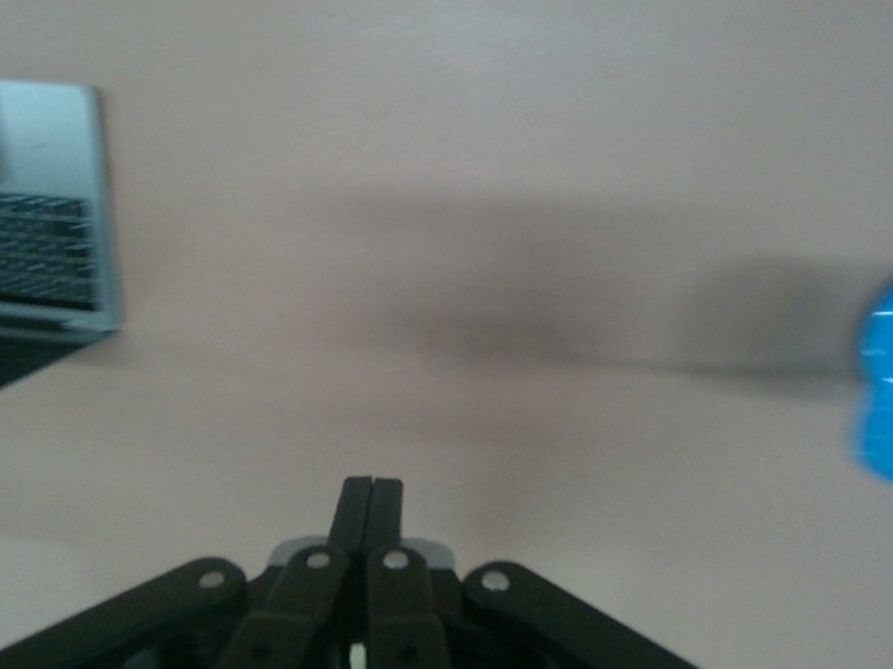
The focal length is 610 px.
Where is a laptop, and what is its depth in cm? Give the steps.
Position in the image: (13, 262)
Endpoints: (15, 82), (15, 378)
Size in pixels = 378 − 82 = 296 px
Real size ≈ 23.8 cm
Distance from the camera = focal length × real size / size in pixels = 610 × 23.8 / 296 = 49.0 cm
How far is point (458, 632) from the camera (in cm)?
10.7
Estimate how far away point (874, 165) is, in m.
0.442
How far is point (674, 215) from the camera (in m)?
0.469
